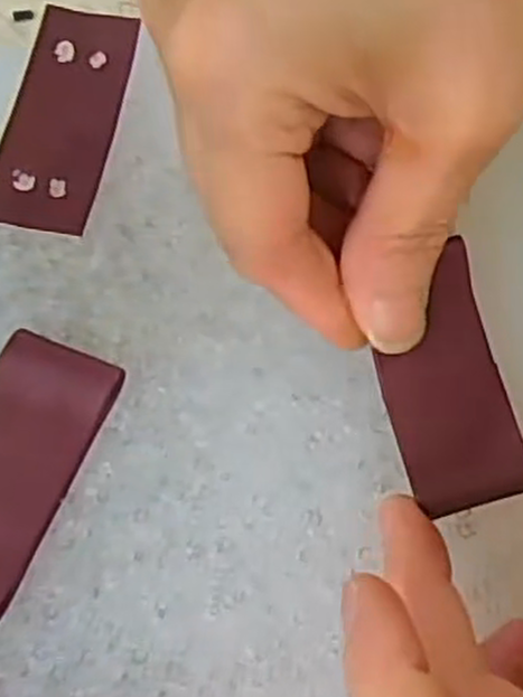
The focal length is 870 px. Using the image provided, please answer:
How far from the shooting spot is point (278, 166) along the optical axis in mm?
157

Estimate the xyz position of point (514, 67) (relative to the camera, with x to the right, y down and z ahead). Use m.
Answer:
(0.046, -0.051, 0.151)

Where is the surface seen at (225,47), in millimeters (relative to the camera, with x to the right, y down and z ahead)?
(-6, -50, 144)

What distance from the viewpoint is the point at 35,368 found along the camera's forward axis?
20.9cm

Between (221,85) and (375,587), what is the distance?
0.292 ft

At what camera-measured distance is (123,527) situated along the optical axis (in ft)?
0.675

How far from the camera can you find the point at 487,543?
0.195 m

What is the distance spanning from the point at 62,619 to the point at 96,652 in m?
0.011

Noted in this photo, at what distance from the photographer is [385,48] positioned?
5.74 inches

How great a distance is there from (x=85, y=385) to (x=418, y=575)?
87 mm

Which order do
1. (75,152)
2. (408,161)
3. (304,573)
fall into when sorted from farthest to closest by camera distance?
1. (75,152)
2. (304,573)
3. (408,161)

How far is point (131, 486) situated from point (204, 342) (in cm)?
3.7

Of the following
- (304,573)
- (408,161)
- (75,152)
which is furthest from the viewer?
(75,152)

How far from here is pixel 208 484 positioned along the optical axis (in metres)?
0.205

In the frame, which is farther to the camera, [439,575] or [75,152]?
[75,152]

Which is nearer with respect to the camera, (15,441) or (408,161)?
(408,161)

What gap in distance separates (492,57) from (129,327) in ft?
0.356

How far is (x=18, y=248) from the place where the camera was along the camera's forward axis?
0.221 meters

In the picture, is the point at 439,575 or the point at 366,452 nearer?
the point at 439,575

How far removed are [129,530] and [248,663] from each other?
0.039 meters

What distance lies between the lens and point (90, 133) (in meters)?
0.224

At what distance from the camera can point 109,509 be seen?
0.207m

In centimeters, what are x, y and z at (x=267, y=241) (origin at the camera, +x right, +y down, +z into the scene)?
(0.1, -2.1, 16.8)
